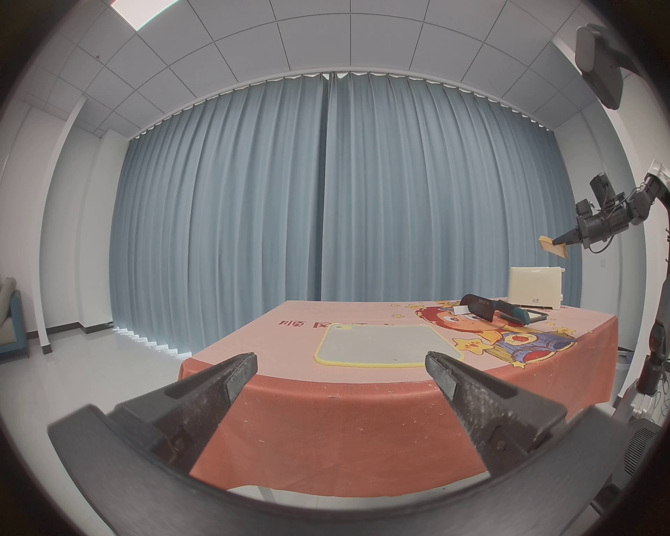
The surface at <425, 176> has a depth from the camera of 1.22m.
The surface at <260, 138> sits 1.31m from the camera.
Looking through the camera, the surface at <210, 239> is about 1.34m away.
